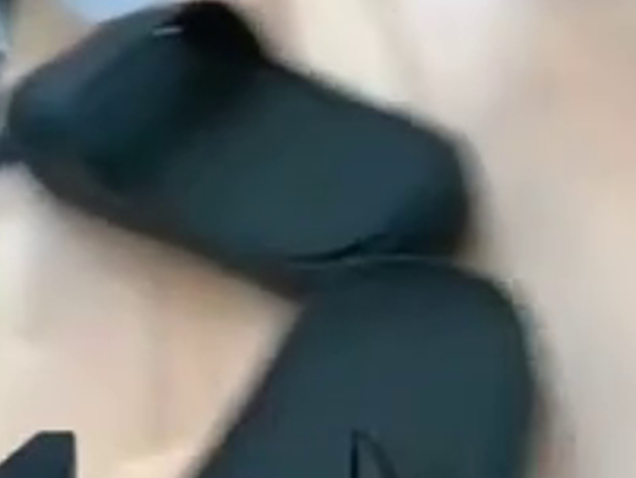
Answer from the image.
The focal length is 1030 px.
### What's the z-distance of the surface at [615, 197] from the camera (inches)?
About 14.5 in from the camera.

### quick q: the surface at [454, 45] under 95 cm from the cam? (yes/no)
yes

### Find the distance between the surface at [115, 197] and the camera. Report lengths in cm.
I'd estimate 41.6 cm.

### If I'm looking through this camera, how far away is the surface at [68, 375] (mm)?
395 mm or so.

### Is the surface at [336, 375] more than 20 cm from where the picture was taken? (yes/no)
yes

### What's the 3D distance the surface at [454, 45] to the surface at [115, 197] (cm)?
Estimated: 15.9 cm.

